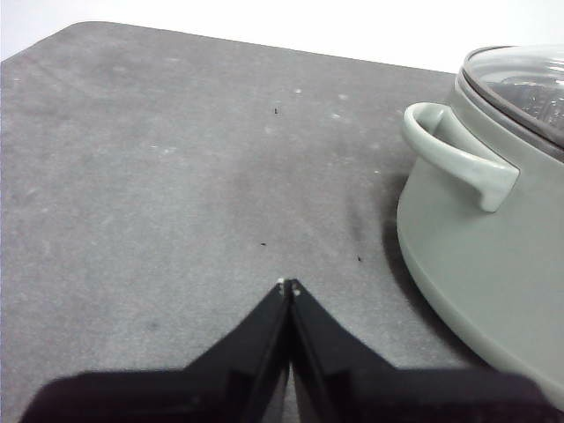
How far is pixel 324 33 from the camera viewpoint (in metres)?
0.702

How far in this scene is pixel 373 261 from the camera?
297 mm

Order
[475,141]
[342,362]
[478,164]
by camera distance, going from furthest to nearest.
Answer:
1. [475,141]
2. [478,164]
3. [342,362]

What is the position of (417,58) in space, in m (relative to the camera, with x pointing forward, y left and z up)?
(0.729, -0.233, 0.279)

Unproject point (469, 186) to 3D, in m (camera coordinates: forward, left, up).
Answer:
(0.198, -0.089, 0.013)

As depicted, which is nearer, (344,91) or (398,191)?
(398,191)

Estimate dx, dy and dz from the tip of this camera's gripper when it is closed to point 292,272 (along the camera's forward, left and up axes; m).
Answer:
(0.143, -0.003, -0.015)

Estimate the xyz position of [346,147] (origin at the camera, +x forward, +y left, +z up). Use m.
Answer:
(0.438, -0.064, 0.071)

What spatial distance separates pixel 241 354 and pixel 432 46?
759 millimetres

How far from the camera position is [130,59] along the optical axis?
55.6 cm

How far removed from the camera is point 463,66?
247mm

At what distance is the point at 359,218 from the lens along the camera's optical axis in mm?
336

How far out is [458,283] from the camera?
21.5cm

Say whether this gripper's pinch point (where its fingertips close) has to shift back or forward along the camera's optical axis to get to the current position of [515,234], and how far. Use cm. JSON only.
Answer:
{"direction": "forward", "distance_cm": 5.0}

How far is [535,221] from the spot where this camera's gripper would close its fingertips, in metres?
0.117

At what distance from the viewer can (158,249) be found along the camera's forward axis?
0.902ft

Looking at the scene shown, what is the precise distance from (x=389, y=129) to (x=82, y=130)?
34.0 centimetres

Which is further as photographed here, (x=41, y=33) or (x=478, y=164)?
(x=41, y=33)

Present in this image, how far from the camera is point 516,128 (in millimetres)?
180

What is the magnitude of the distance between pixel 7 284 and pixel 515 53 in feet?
1.192

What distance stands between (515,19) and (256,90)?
0.492 metres

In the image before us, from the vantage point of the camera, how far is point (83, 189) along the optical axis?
0.315m

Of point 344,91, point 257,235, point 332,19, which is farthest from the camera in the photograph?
point 332,19

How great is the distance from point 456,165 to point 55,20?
0.757 meters

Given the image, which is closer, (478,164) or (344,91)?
(478,164)

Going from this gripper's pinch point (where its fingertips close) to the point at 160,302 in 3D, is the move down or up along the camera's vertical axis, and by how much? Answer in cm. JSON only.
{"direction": "down", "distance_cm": 2.7}
